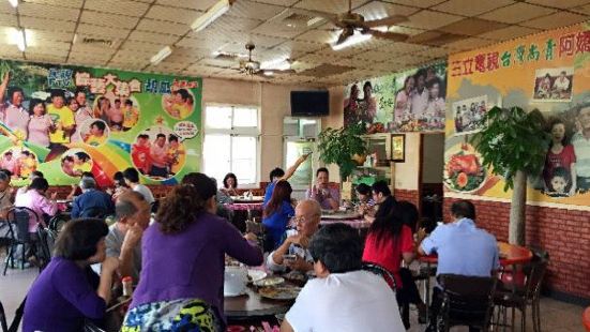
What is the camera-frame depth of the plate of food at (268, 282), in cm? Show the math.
Edges: (252, 283), (284, 279)
Physical size across the line of sight ≈ 19.2 cm
Apparent size = √((284 − 252)² + (283 − 279)²) = 32 px
Focal length ≈ 510 px
Distance from the camera = focal length × physical size ÷ apparent size = 510 × 19.2 ÷ 32 = 306.0 cm
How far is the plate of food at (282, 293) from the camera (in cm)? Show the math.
Edges: (258, 291), (299, 291)
Physical size across the line of sight ≈ 23.0 cm
Apparent size = 299 − 258 = 41 px
Distance from the camera = focal length × physical size ÷ apparent size = 510 × 23.0 ÷ 41 = 286.1 cm
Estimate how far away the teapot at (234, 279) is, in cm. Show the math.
Edges: (235, 265), (235, 296)
Physical size across the line of sight ≈ 17.0 cm
Apparent size = 296 − 265 = 31 px
Distance from the camera = focal length × physical size ÷ apparent size = 510 × 17.0 ÷ 31 = 279.7 cm
